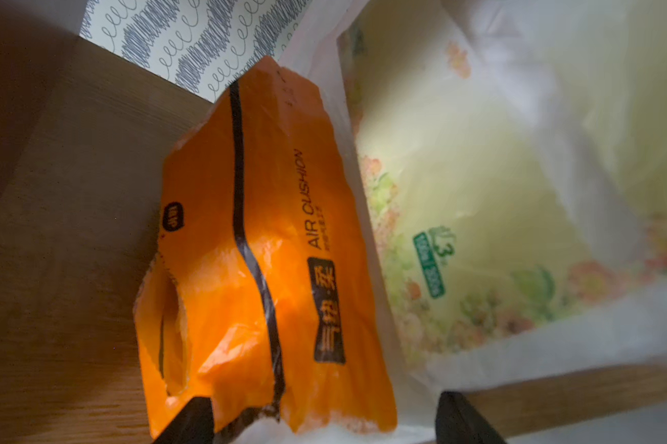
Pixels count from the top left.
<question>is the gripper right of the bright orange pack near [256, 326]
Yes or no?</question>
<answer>Yes</answer>
